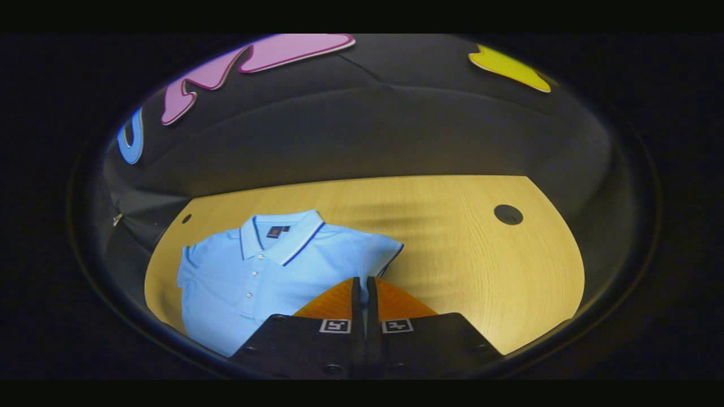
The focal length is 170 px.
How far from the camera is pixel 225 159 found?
0.272 meters

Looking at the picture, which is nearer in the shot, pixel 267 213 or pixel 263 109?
pixel 263 109

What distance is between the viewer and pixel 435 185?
30.8 cm

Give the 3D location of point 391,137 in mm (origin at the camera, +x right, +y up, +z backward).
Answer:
(49, 150, -253)

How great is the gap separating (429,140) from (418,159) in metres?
0.055

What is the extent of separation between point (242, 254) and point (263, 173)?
21.7 cm

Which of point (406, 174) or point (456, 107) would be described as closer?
point (456, 107)

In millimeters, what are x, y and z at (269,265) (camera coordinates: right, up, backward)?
(-134, -80, -210)

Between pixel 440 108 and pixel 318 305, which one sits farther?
pixel 440 108

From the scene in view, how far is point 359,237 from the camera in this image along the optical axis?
0.772ft

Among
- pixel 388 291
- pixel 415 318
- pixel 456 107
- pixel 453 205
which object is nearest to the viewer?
pixel 415 318

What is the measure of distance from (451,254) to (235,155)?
0.462 metres

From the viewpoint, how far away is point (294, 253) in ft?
0.731

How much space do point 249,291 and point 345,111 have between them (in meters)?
0.331

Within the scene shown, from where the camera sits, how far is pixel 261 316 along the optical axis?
14.6cm

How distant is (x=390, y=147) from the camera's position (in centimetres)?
27.3

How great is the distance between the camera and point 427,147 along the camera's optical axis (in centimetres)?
26.3

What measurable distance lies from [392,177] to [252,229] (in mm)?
298

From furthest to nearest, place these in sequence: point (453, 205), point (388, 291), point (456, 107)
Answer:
point (453, 205) → point (456, 107) → point (388, 291)

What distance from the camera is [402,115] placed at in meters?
0.207

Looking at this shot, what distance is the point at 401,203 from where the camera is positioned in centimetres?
28.6

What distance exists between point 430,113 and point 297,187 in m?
0.316

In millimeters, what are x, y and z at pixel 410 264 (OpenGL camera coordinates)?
(62, -70, -209)
